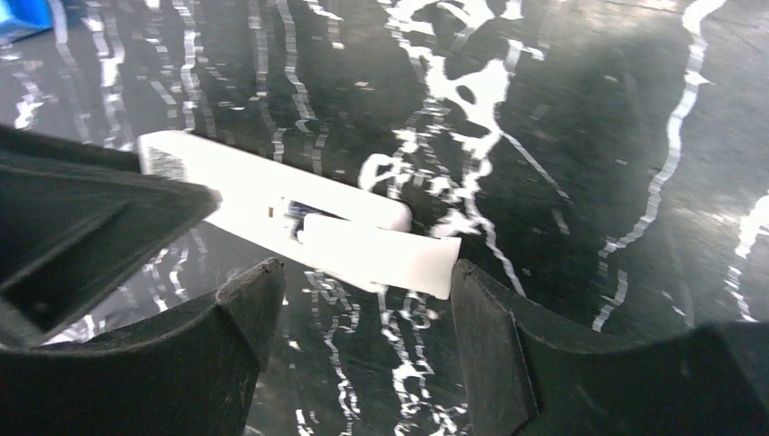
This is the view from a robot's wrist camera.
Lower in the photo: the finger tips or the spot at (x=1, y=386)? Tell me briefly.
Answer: In the photo, the spot at (x=1, y=386) appears lower than the finger tips.
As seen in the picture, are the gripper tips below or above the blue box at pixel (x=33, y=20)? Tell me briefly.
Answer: In the picture, the gripper tips are below the blue box at pixel (x=33, y=20).
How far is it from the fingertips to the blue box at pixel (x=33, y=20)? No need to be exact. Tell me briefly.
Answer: About 263 mm from the blue box.
